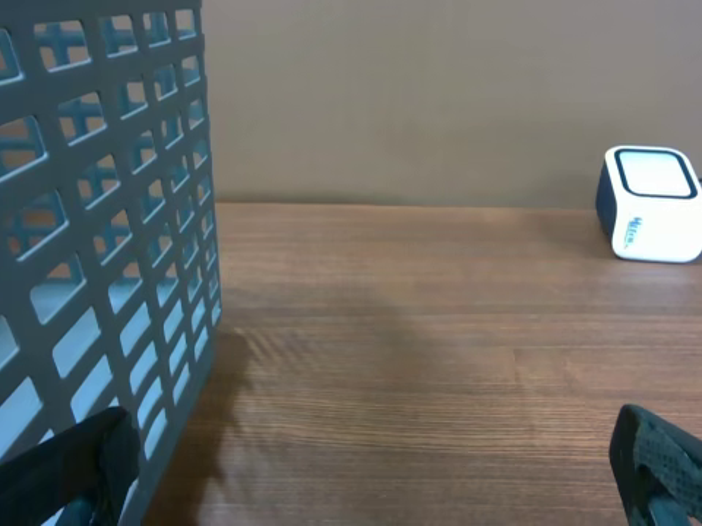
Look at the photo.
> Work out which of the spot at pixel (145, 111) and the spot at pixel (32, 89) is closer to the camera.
spot at pixel (32, 89)
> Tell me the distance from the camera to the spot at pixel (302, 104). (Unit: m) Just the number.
0.590
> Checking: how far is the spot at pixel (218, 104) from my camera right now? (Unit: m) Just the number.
0.601
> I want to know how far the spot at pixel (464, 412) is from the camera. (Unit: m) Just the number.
0.316
